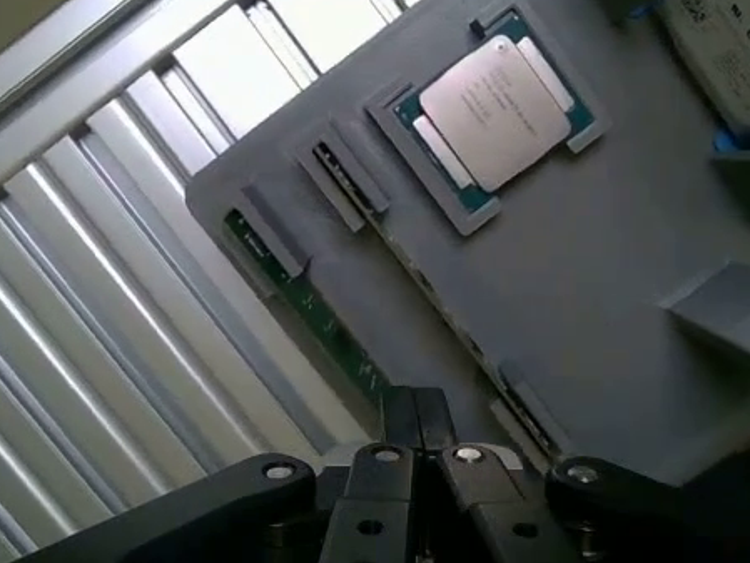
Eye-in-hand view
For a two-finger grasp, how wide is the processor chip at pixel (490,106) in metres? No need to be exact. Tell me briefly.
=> About 0.04 m, judging by the image.
